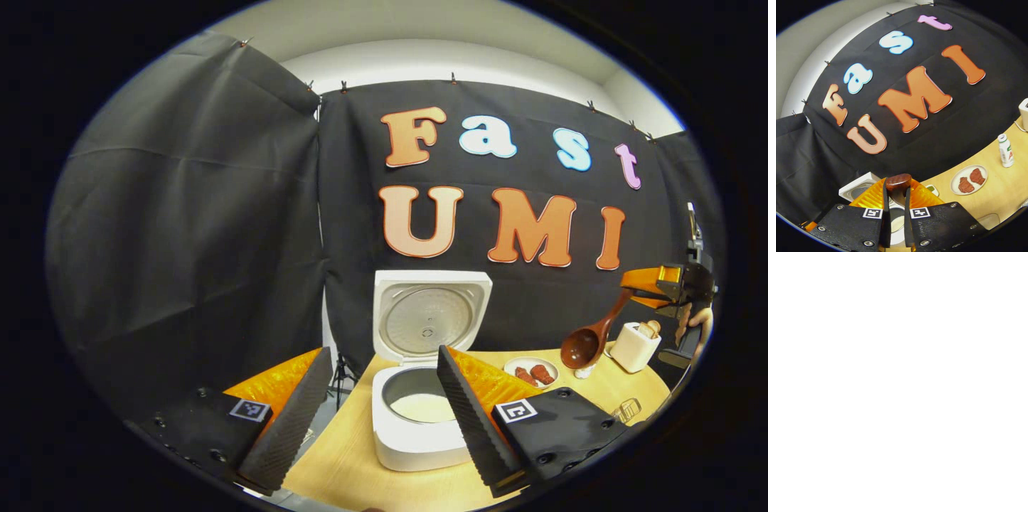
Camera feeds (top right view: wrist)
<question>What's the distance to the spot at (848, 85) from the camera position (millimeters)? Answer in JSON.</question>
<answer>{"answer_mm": 719}</answer>
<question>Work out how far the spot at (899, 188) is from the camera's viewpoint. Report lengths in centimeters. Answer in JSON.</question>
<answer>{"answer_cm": 9.6}</answer>
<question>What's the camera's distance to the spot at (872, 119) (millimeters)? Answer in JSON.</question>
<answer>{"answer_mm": 752}</answer>
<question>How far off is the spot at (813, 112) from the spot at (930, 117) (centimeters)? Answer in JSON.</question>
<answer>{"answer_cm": 112.8}</answer>
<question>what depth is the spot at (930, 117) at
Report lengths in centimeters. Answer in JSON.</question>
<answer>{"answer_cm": 65.7}</answer>
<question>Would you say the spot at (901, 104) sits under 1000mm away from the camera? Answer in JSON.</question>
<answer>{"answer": true}</answer>
